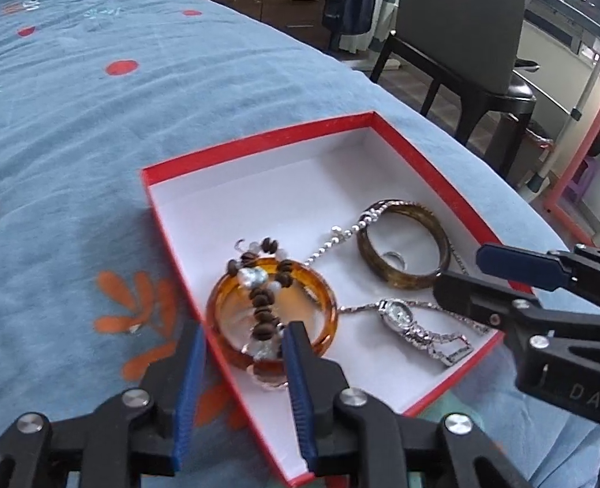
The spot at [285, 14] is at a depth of 1.503 m.
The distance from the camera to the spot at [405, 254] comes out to 0.255 m.
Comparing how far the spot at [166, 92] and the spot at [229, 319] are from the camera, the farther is the spot at [166, 92].
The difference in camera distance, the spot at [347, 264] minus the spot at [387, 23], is -1.326 m.
